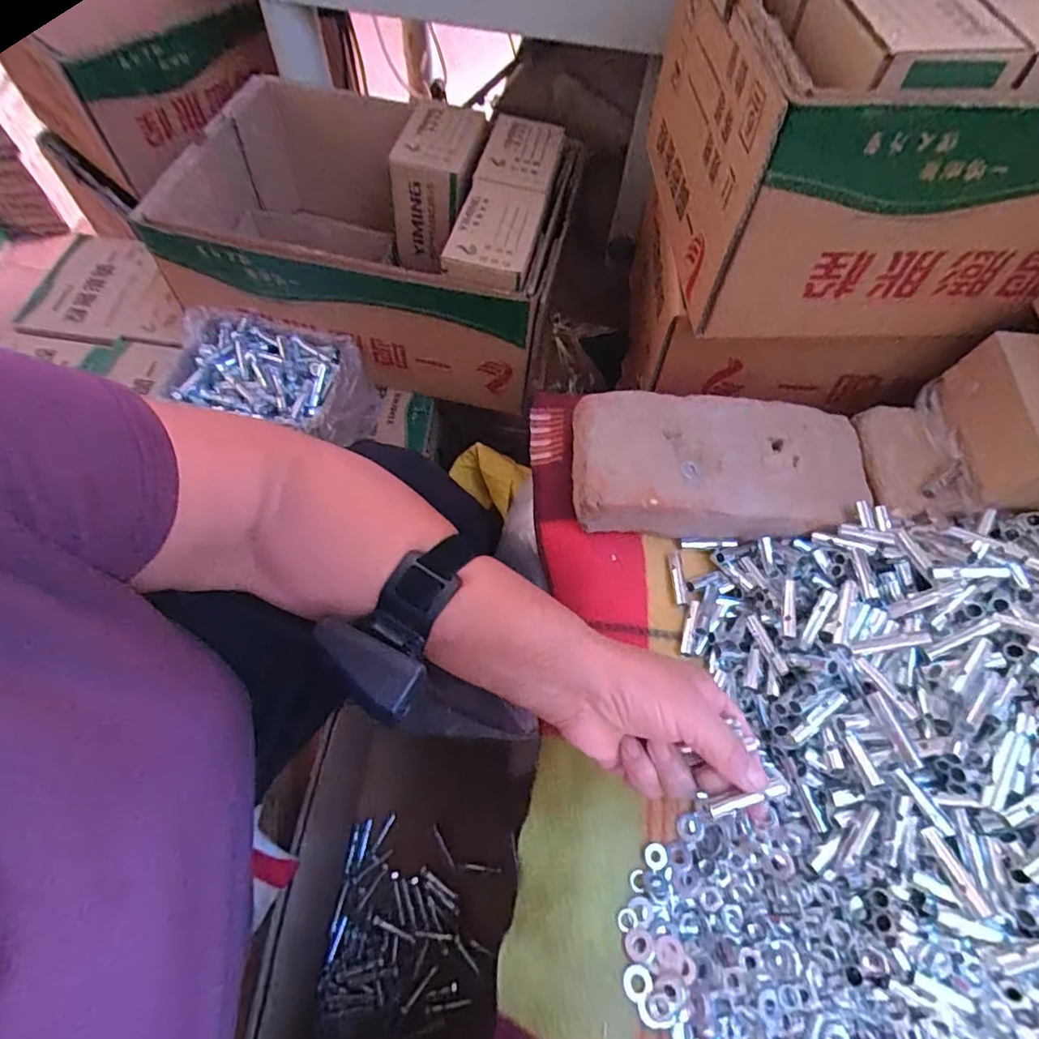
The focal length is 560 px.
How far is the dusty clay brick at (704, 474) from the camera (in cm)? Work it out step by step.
Edge pixels: (572, 463), (866, 474)
Physical span ≈ 23.8 cm
Span in pixels = √((866 - 572)² + (474 - 463)²) = 294 px
Depth = focal length × physical span / span in pixels = 560 × 23.8 / 294 = 45.3 cm
